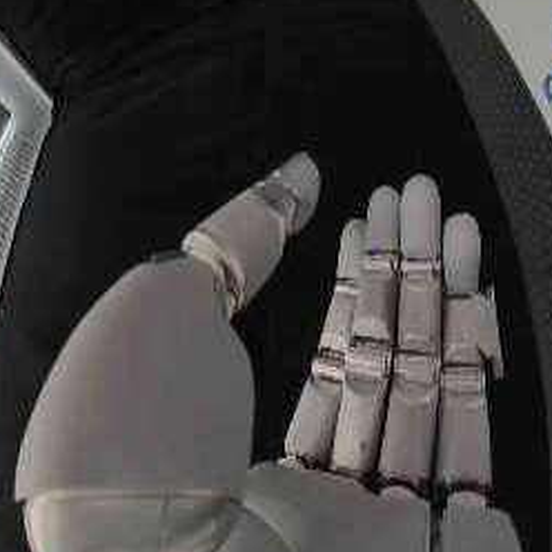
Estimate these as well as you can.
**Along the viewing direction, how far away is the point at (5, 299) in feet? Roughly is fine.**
4

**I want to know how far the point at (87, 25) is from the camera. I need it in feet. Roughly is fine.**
4

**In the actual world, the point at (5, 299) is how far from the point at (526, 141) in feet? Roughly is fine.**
7

